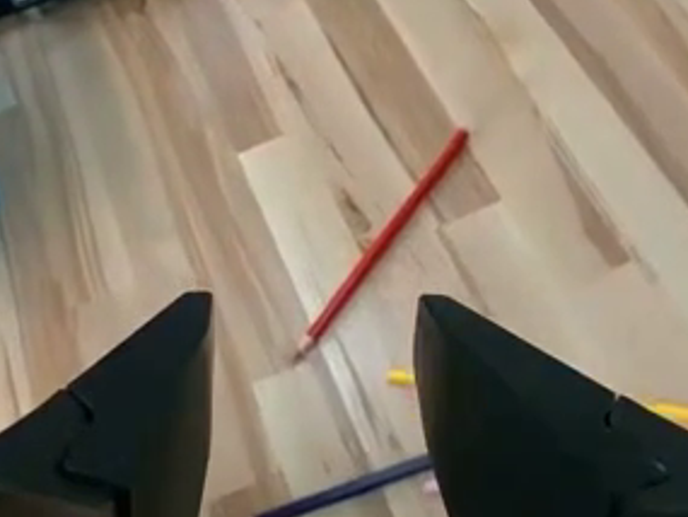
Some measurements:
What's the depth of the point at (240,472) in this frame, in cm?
42.7cm.
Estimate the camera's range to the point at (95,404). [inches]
2.8in.
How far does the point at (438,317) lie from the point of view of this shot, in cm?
10.4cm.
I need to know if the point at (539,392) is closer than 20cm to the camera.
Yes.
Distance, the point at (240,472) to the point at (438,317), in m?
0.347m.
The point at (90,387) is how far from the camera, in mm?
74mm.
